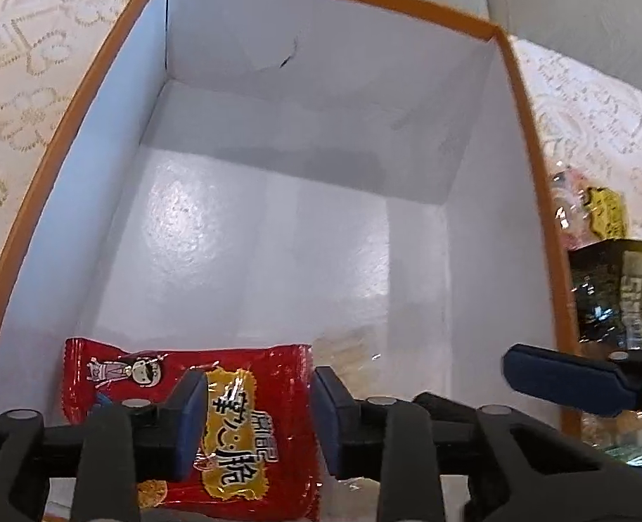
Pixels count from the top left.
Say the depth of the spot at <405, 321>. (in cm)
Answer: about 30.9 cm
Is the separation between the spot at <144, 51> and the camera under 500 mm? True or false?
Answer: true
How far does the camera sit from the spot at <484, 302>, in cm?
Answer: about 27.6 cm
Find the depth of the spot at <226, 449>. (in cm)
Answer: about 21.3 cm
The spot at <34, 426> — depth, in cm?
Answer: about 8.3 cm
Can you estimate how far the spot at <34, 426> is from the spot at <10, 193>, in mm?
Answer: about 254 mm
